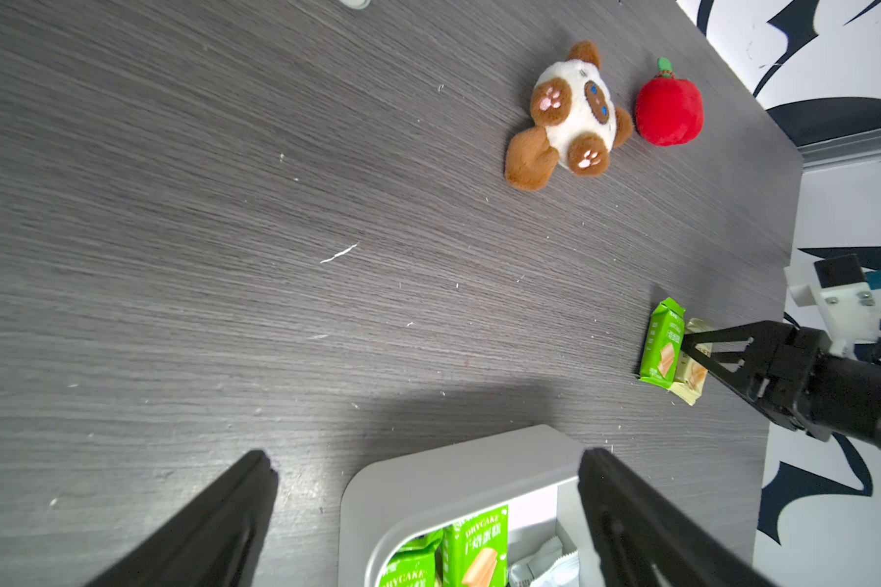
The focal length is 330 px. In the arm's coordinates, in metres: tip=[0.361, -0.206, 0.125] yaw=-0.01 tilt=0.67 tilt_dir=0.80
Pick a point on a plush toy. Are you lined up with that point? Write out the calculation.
Plush toy: pixel (574, 138)
Where the gripper would land if it went straight down: (327, 379)
Error right in the picture ≈ 0.168 m
Error up in the picture ≈ 0.150 m
Picture right, in the arm's axes = (cos(yaw), sin(yaw)) = (cos(-0.01), sin(-0.01)) = (1.000, -0.010)
Picture up, in the arm's axes = (-sin(yaw), cos(yaw)) = (0.010, 1.000)
Move = error right × picture right + error up × picture up = 0.168 × (1.000, -0.010) + 0.150 × (0.010, 1.000) = (0.170, 0.148) m
Goal = tip + move = (0.361, -0.206) + (0.170, 0.148) = (0.531, -0.058) m
Distance to move = √(0.170² + 0.148²) = 0.225 m
Lined up (within 0.02 m)? 0.225 ≥ 0.02, so no
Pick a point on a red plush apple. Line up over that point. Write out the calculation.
Red plush apple: pixel (668, 109)
Where the gripper would land if it went straight down: (327, 379)
Error right in the picture ≈ 0.297 m
Error up in the picture ≈ 0.199 m
Picture right, in the arm's axes = (cos(yaw), sin(yaw)) = (cos(-0.01), sin(-0.01)) = (1.000, -0.010)
Picture up, in the arm's axes = (-sin(yaw), cos(yaw)) = (0.010, 1.000)
Move = error right × picture right + error up × picture up = 0.297 × (1.000, -0.010) + 0.199 × (0.010, 1.000) = (0.299, 0.196) m
Goal = tip + move = (0.361, -0.206) + (0.299, 0.196) = (0.660, -0.010) m
Distance to move = √(0.299² + 0.196²) = 0.358 m
Lined up before the move (within 0.02 m)? 0.358 ≥ 0.02, so no
